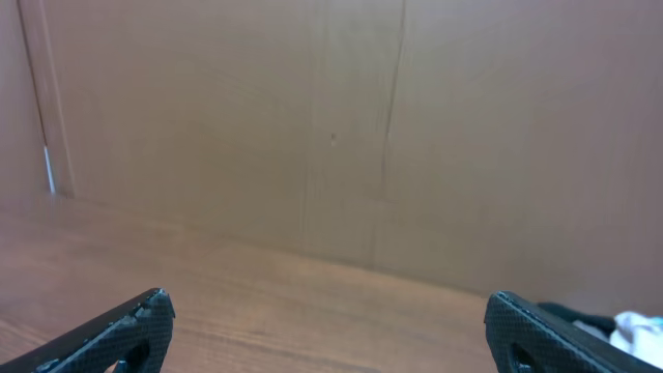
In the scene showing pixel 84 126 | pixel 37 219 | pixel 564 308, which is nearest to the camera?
pixel 564 308

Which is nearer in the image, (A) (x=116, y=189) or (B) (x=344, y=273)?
(B) (x=344, y=273)

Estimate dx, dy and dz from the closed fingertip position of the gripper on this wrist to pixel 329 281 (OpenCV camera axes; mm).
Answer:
(3, 140, 518)

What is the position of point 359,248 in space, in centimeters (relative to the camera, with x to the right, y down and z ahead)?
(6.3, 12.6, 67.4)

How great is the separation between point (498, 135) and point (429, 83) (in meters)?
0.14

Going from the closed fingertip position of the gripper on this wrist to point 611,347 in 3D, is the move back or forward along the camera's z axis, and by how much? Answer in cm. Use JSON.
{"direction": "back", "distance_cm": 3.3}

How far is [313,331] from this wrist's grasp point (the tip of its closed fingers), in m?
0.42

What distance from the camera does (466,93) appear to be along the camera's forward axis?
54.8 centimetres

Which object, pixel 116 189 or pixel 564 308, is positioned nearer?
pixel 564 308

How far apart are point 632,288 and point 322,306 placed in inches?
20.10

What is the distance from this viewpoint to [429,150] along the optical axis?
59.0 cm

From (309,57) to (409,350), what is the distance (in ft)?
1.65

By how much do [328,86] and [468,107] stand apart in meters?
0.24

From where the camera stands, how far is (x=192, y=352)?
1.347ft

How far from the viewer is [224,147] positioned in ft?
2.33

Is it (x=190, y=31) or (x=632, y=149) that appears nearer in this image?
(x=632, y=149)

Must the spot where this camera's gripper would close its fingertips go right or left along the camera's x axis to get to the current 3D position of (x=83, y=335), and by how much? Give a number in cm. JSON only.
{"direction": "left", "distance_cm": 4.7}

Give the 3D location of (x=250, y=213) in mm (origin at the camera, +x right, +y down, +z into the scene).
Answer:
(-170, 63, 732)

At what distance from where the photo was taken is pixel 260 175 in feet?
2.30

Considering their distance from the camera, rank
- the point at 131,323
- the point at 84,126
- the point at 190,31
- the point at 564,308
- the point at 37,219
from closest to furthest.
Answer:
the point at 131,323 → the point at 564,308 → the point at 190,31 → the point at 37,219 → the point at 84,126

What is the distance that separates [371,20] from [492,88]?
0.746ft

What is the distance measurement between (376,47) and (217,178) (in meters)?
0.43

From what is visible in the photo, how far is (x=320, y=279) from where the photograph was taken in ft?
2.01

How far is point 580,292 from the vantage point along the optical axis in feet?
1.88

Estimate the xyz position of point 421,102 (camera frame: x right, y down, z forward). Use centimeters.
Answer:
(15.8, -14.2, 57.2)

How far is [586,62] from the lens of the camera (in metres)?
0.49

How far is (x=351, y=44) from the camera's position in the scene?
57.9cm
